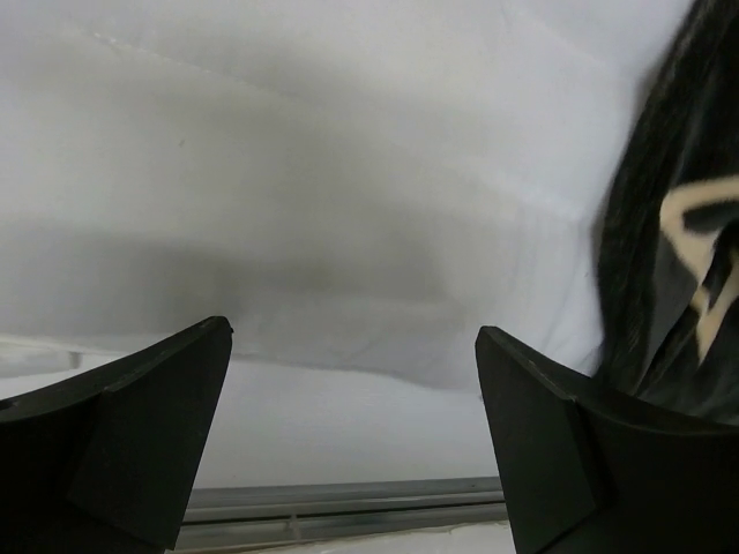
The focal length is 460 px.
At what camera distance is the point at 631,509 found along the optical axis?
0.208 ft

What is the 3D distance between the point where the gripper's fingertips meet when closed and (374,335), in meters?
0.14

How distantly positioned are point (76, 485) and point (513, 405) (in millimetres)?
91

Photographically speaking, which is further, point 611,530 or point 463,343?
point 463,343

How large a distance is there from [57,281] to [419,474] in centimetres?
26.7

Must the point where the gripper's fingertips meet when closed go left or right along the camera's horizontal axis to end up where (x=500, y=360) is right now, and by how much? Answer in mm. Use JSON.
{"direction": "right", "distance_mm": 41}

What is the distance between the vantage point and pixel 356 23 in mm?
223

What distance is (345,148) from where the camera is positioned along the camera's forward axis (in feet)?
0.79

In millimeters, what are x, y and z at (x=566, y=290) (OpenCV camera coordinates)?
(142, 6, 325)

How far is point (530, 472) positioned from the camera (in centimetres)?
9.9

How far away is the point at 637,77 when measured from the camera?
281mm

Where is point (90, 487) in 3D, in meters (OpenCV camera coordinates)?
(-0.048, 0.036, 0.078)

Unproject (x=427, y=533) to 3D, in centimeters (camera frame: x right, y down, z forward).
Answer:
(4.5, 19.7, 35.1)

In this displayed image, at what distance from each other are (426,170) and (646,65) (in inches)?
6.20

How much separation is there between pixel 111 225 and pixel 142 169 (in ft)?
0.10

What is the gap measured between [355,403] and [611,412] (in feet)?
0.77

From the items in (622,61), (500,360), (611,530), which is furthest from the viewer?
(622,61)

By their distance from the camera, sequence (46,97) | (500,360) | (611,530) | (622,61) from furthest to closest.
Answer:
(622,61) > (46,97) > (500,360) > (611,530)

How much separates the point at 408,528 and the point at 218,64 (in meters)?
0.34

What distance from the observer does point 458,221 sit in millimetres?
275

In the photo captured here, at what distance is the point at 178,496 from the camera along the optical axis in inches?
4.49

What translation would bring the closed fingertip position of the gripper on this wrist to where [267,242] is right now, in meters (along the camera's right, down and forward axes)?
(-0.048, -0.037, 0.090)

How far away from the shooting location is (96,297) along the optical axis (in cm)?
22.2

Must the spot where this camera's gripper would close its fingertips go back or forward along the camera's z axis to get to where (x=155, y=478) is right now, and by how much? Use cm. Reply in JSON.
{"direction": "back", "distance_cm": 4.8}

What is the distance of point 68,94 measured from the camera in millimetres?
193

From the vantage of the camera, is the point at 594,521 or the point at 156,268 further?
the point at 156,268

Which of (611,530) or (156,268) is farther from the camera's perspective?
(156,268)
